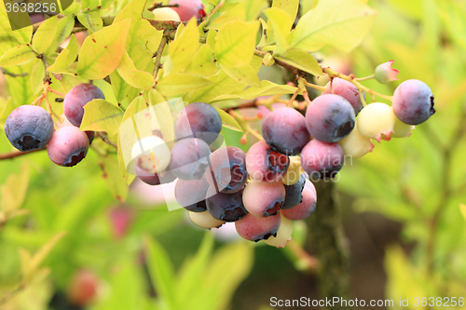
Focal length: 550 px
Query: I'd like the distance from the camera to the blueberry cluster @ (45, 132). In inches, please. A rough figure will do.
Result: 6
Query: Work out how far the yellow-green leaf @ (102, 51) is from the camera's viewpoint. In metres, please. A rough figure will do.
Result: 0.16
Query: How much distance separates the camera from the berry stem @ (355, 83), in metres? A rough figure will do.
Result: 0.16
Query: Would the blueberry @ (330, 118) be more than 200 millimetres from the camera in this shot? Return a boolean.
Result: false
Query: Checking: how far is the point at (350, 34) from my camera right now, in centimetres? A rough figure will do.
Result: 15
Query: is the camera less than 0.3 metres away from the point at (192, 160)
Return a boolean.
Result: true
